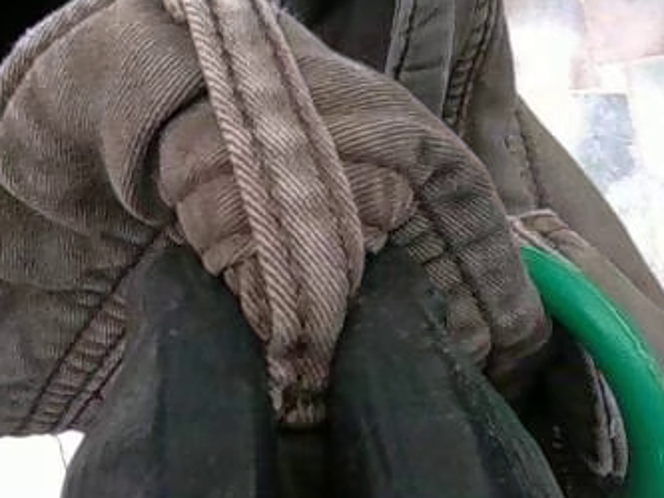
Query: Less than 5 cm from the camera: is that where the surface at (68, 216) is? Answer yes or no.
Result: no
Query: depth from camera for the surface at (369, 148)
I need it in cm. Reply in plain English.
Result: Roughly 8.0 cm from the viewpoint.
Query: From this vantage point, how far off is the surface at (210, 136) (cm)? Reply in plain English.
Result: 7.3 cm from the camera.
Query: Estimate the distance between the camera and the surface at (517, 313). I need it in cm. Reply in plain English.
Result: It's about 9.3 cm away.
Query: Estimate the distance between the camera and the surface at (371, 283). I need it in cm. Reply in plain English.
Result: It's roughly 7.4 cm from the lens.
